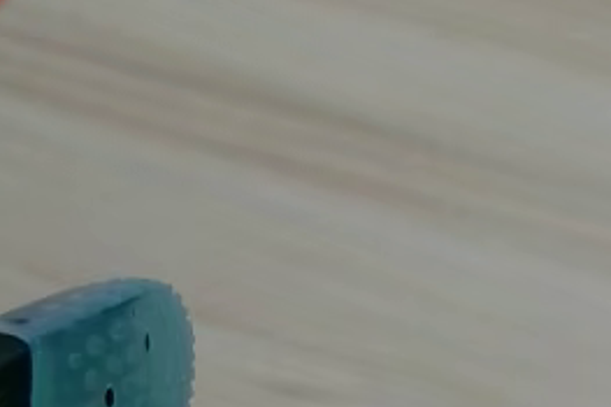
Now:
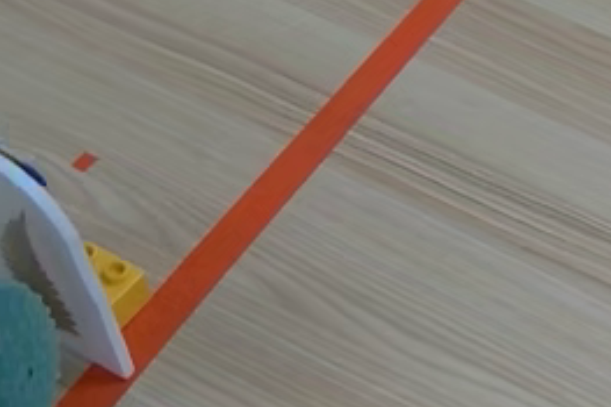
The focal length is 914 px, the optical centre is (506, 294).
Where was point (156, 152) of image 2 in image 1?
out of view
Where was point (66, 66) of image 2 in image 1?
out of view
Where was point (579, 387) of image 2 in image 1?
[296, 314]
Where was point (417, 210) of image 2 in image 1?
[64, 119]
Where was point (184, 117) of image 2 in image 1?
out of view
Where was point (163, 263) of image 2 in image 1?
out of view
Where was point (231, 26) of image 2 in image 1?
out of view
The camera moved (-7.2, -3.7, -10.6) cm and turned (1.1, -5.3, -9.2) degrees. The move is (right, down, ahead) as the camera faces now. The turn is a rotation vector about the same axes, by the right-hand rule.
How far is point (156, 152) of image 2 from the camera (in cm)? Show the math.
Same point in image 1: out of view, so can't triangulate
Estimated depth ≈ 43.8 cm
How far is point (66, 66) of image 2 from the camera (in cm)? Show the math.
Same point in image 1: out of view, so can't triangulate
Estimated depth ≈ 46.1 cm
